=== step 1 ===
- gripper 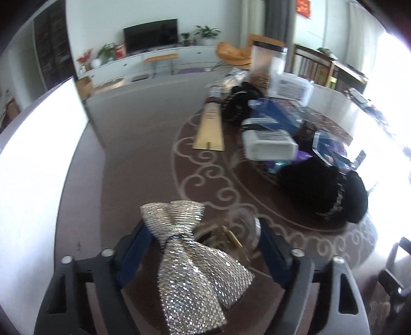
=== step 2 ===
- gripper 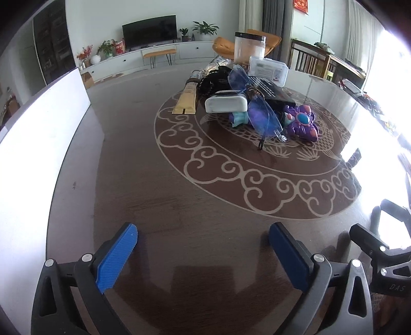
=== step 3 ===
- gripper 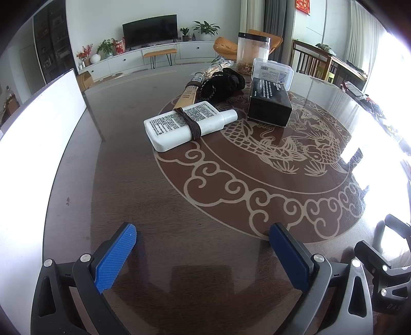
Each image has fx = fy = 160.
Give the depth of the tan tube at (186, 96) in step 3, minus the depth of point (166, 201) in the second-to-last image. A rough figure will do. 8 cm
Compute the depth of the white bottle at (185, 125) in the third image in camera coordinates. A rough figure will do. approx. 16 cm
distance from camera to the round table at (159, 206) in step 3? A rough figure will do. approx. 12 cm
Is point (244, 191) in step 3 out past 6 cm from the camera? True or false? true
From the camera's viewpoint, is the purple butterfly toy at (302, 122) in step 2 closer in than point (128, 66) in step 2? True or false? true
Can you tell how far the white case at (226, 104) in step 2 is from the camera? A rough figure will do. approx. 15 cm
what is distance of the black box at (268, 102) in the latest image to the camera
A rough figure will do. approx. 17 cm
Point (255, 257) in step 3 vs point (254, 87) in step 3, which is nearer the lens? point (255, 257) in step 3
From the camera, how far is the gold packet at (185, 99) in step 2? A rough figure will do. approx. 21 cm
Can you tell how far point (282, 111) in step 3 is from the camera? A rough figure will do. approx. 17 cm
